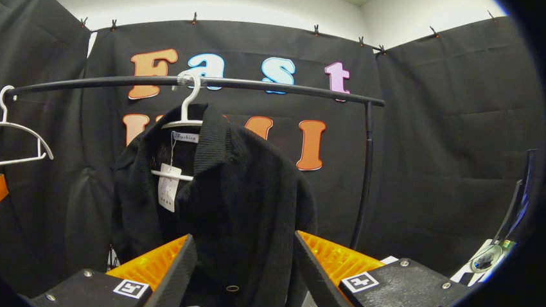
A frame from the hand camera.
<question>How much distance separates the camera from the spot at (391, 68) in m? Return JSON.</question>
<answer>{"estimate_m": 1.33}</answer>
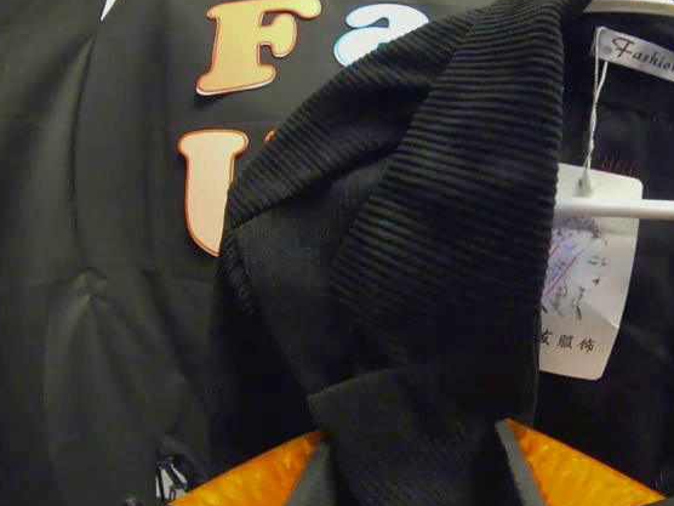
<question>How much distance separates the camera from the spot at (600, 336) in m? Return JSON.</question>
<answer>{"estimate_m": 0.11}</answer>
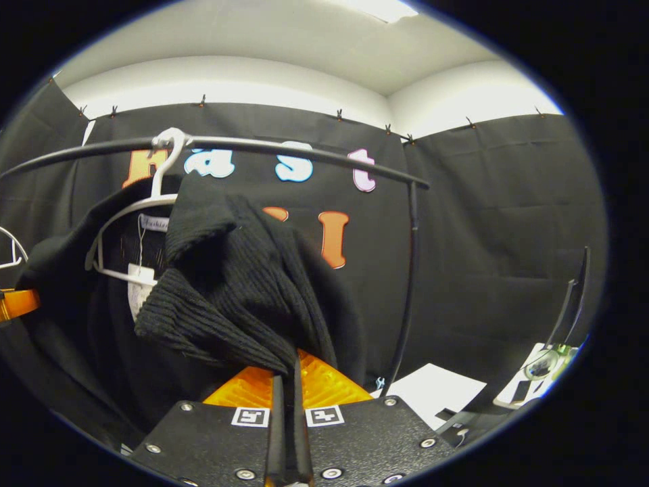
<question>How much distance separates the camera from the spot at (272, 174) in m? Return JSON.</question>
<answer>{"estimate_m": 0.99}</answer>
